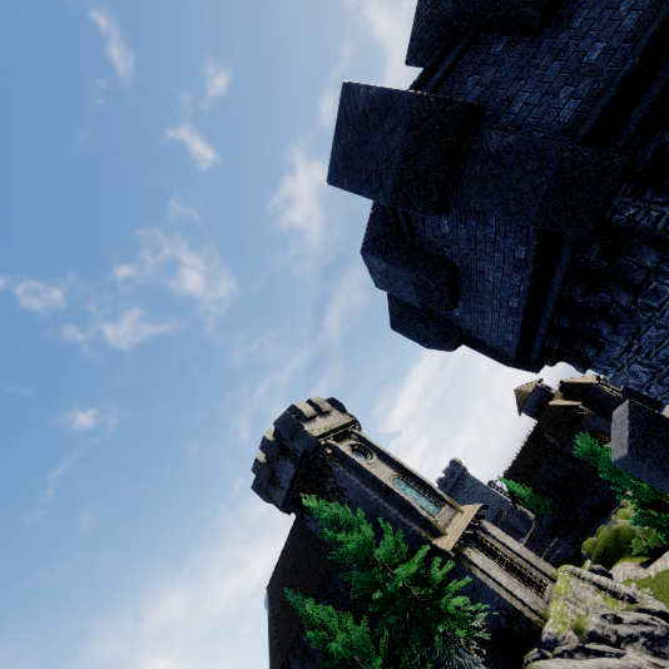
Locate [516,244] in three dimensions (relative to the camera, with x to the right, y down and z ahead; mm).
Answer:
(2527, -1230, 5696)

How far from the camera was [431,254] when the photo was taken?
7.38 m

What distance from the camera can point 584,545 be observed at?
39.2 metres

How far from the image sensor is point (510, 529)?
72.9 meters

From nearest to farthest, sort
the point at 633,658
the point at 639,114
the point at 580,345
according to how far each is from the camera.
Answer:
the point at 639,114, the point at 580,345, the point at 633,658

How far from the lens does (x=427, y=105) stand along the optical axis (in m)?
5.09

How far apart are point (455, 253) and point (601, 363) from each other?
12.9 ft

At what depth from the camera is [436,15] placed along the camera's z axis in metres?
6.18

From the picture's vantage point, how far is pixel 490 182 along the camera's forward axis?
5.14m

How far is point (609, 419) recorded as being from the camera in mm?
53711

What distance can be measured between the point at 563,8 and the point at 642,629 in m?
25.9

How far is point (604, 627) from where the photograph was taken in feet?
64.8

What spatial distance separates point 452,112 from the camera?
5035 millimetres

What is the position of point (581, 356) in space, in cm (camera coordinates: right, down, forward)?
(499, 46, 825)

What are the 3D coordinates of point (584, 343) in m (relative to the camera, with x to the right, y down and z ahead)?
(4.60, 0.19, 7.53)

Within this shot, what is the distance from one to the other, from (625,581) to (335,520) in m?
24.0

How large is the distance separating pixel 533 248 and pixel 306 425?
26.6 meters

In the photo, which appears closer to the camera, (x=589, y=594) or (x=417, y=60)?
(x=417, y=60)

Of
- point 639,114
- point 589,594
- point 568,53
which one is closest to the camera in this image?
point 639,114

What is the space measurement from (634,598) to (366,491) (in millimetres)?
16470

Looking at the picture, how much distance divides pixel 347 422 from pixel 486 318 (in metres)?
25.8

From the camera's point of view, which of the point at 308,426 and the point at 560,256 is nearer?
the point at 560,256

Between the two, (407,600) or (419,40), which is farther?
(407,600)
